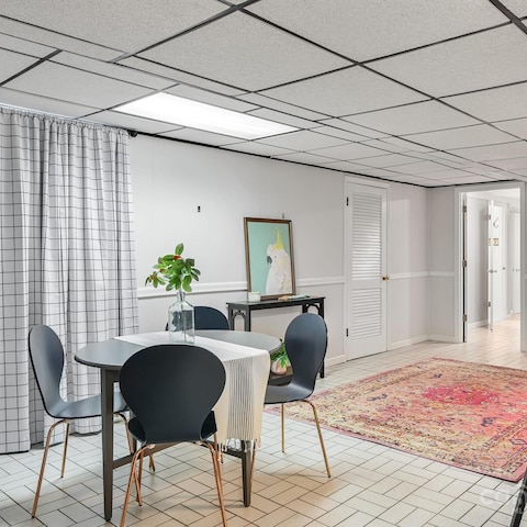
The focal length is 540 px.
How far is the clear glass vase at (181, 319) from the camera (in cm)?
335.5
